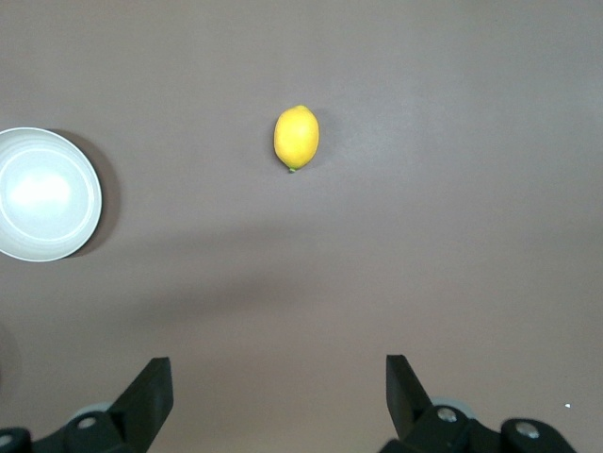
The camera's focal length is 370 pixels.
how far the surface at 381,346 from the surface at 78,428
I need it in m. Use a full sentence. The vector from the surface at 381,346 to the surface at 78,428 has a length of 0.554 meters.
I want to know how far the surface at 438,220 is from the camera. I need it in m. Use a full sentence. The surface at 438,220 appears at a camera distance of 0.577 meters.
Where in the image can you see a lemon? 295,138
